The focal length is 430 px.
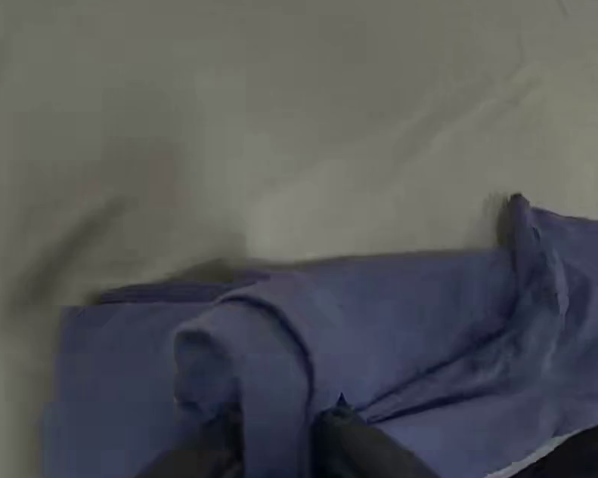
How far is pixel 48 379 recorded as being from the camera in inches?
6.89

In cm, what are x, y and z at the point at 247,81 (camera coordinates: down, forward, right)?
(-10.1, 26.2, -3.3)

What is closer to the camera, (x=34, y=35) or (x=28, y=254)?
(x=28, y=254)

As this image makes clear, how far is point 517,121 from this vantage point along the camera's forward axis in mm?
339

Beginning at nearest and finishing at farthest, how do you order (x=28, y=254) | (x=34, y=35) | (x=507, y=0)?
(x=28, y=254) → (x=34, y=35) → (x=507, y=0)

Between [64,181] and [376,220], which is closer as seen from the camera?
[64,181]

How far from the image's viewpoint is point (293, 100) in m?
0.269

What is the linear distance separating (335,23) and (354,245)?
7.16 inches

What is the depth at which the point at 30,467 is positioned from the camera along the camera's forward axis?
159 mm

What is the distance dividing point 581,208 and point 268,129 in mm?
291

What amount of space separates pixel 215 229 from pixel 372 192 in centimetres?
10.1

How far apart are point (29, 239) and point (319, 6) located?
0.270 metres

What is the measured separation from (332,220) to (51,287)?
15.7 cm

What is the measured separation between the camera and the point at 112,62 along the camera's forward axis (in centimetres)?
23.8

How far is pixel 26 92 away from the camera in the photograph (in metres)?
0.214

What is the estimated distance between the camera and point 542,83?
0.376 metres

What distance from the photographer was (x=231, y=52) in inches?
10.51

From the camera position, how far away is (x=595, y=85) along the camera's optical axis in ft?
1.376

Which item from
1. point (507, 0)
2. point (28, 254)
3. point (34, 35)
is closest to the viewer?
point (28, 254)

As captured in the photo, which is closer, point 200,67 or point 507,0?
point 200,67

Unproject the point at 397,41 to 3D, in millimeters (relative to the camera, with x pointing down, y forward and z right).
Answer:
(-162, 322, 81)

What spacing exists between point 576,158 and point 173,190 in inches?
14.39

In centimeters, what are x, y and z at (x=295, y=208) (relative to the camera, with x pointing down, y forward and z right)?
(-1.7, 24.3, -0.2)
